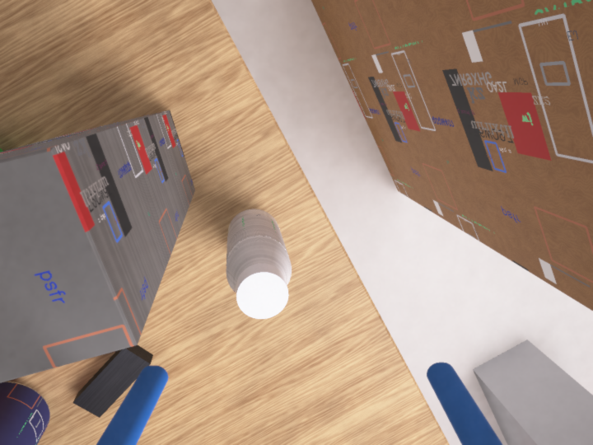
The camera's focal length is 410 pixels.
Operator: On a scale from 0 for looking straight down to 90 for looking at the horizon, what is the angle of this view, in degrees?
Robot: 20 deg.
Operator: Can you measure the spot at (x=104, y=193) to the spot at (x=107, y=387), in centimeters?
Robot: 28.2 cm.
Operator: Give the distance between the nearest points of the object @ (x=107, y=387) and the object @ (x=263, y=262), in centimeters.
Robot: 12.0 cm.
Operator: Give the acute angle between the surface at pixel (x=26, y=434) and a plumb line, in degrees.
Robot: 0 deg.
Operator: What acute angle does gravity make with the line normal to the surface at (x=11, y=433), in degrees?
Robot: 90 deg.
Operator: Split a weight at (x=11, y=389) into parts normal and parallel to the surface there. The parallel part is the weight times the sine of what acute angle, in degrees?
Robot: 90 deg.
